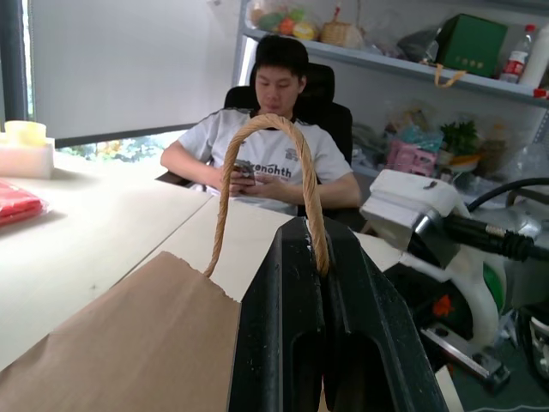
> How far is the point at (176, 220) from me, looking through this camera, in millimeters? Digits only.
592
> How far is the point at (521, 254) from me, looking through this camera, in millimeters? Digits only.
142
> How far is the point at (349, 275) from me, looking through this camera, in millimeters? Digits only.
66
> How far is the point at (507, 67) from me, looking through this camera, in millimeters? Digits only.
1228
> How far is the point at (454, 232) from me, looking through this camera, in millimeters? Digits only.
156
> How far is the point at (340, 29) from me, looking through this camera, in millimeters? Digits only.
1295
